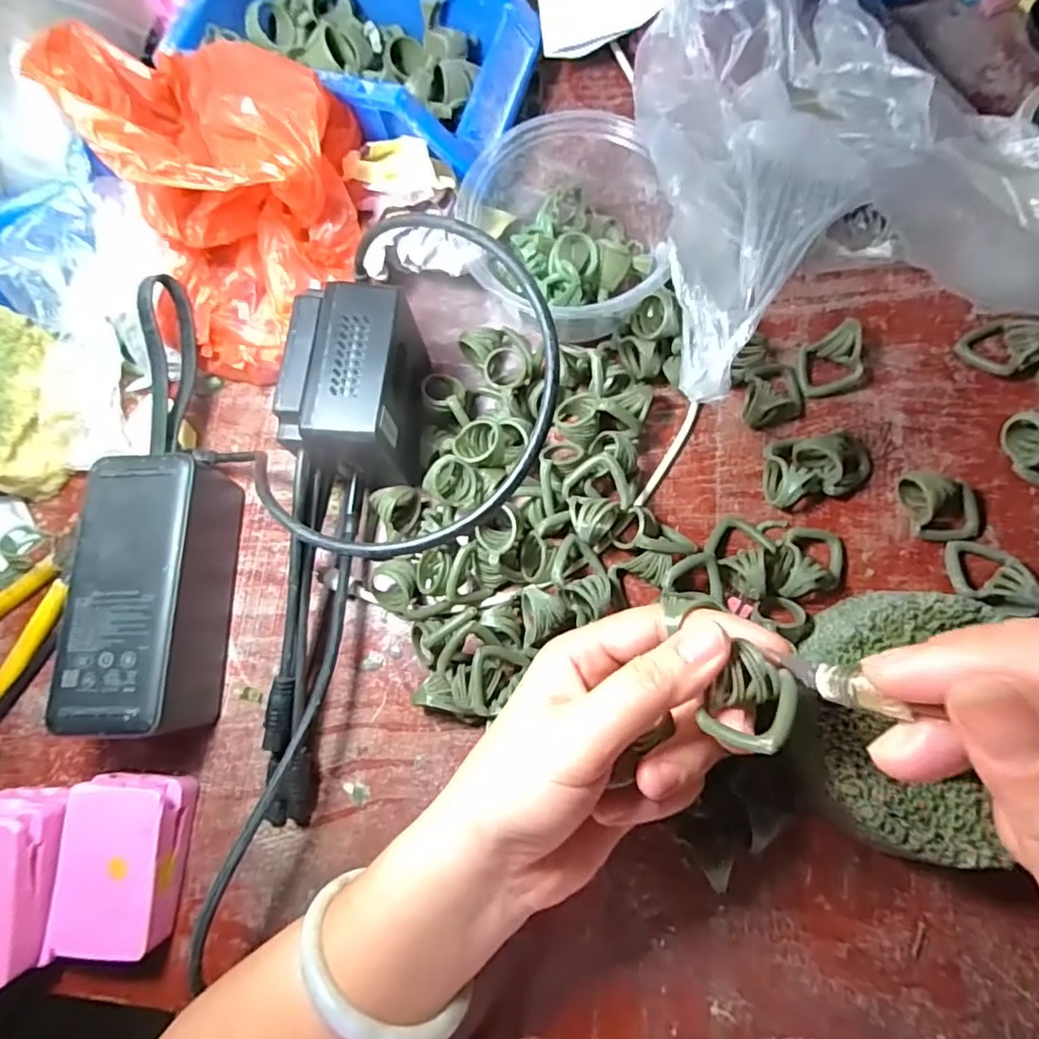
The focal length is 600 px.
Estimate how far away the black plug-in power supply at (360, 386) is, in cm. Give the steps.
Endpoints: (370, 284), (371, 491)
True size ≈ 10.5 cm
Apparent size = √((371 − 370)² + (491 − 284)²) = 207 px
Depth = focal length × true size / apparent size = 600 × 10.5 / 207 = 30.4 cm
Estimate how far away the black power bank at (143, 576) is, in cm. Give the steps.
Endpoints: (170, 453), (129, 737)
True size ≈ 13.9 cm
Apparent size = √((170 − 129)² + (737 − 453)²) = 287 px
Depth = focal length × true size / apparent size = 600 × 13.9 / 287 = 29.1 cm
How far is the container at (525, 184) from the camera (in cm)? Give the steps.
Endpoints: (560, 110), (562, 343)
True size ≈ 12.2 cm
Apparent size = √((562 − 560)² + (343 − 110)²) = 233 px
Depth = focal length × true size / apparent size = 600 × 12.2 / 233 = 31.4 cm
